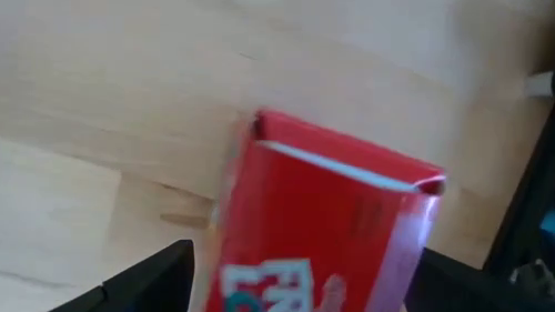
What is the Euclidean distance from the gripper fingertips to the red cereal box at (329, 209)?
1. 0.9 inches 2. 1.9 inches

2

